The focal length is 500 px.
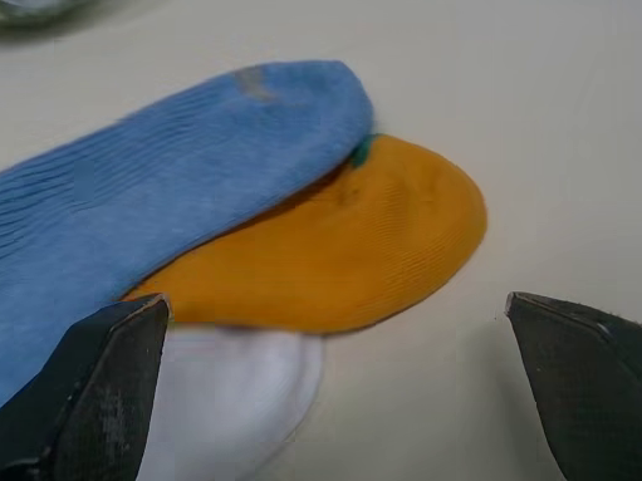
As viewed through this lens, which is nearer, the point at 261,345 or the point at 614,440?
the point at 614,440

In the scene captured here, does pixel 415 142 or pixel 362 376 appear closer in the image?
pixel 362 376

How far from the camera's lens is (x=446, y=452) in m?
0.104

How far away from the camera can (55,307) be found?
11.8cm

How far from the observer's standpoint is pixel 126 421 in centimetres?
7.3

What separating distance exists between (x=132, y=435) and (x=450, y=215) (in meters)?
0.103

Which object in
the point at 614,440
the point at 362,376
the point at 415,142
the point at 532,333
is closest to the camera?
the point at 614,440

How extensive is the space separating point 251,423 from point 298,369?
0.056 feet

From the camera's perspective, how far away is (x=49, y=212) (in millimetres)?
132

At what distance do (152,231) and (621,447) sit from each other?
0.381 ft

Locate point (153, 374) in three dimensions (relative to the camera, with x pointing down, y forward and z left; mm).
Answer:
(26, 91, 32)

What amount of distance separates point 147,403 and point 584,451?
0.072m

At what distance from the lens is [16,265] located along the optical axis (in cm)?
12.5

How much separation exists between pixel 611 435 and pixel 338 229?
0.269 feet

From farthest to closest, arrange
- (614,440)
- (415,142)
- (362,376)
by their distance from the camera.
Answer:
1. (415,142)
2. (362,376)
3. (614,440)

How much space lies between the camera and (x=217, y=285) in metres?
0.126

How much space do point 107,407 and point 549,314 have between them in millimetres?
74

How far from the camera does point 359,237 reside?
136mm

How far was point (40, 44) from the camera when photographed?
27.3 centimetres

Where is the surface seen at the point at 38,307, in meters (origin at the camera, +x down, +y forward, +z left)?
(0.017, 0.118, 0.070)

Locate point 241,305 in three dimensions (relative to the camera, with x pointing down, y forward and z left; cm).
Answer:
(1.7, 12.3, 2.0)

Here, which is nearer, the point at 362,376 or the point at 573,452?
the point at 573,452

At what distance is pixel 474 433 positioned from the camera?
0.106 metres
